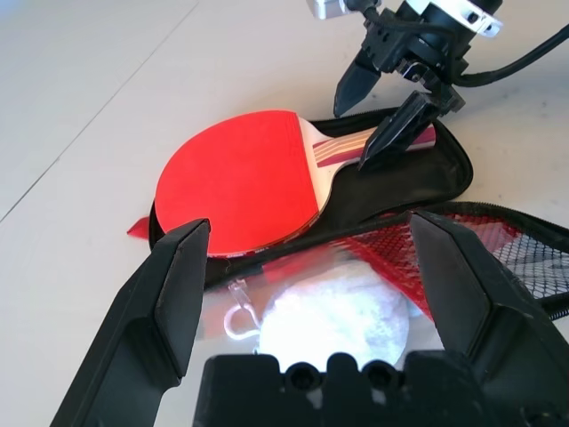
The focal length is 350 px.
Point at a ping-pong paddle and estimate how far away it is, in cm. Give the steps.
Location: (255, 173)
Edges: (156, 213), (364, 144)
Apparent size = √((364 − 156)² + (213 − 144)²) = 219 px
Actual size ≈ 17.5 cm
Depth = focal length × actual size ÷ apparent size = 350 × 17.5 ÷ 219 = 28.0 cm
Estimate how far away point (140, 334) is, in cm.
7.8
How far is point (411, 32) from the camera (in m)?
0.229
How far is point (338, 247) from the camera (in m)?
0.230
